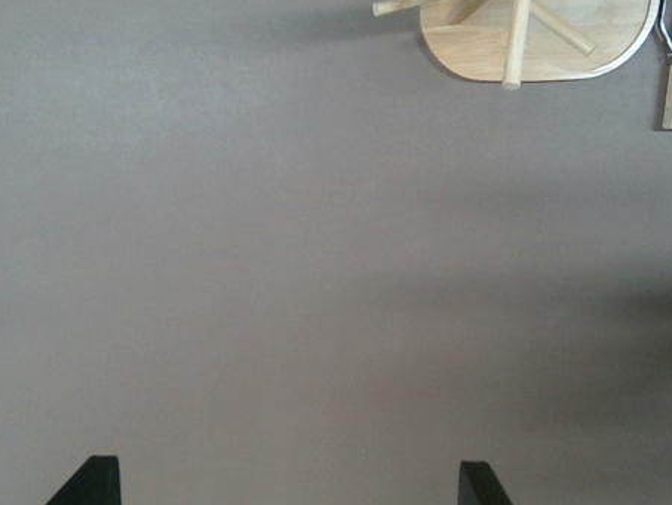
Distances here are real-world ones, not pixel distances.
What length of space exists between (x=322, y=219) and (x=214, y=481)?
1.100ft

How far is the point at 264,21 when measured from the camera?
55.5cm

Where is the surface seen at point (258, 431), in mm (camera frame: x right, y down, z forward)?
(-88, 204, 645)

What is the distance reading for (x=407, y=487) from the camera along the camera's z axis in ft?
2.159

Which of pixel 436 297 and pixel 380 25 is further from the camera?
pixel 436 297

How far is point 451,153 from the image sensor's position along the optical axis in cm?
58.0

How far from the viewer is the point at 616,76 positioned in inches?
22.21

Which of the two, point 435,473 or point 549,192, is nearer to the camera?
point 549,192

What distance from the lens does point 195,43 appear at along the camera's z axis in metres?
0.560

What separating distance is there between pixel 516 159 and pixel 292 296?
0.268 m

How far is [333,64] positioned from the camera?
1.847ft

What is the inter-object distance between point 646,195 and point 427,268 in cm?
23.1

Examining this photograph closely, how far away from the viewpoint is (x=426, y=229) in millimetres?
596

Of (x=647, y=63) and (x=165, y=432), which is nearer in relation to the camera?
(x=647, y=63)

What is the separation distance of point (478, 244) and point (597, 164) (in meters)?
0.140

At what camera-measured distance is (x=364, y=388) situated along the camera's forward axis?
633 mm

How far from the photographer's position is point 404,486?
2.157ft

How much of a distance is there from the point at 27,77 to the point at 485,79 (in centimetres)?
44.9

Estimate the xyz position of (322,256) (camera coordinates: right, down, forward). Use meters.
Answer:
(-0.014, 0.004, 0.602)

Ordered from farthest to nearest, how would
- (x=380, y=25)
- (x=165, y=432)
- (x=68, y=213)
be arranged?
(x=165, y=432) > (x=68, y=213) > (x=380, y=25)

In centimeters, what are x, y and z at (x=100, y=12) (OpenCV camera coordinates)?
(-22.7, -23.0, 55.4)

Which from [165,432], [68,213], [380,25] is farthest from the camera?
[165,432]

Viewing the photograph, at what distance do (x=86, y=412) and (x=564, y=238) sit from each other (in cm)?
55.7
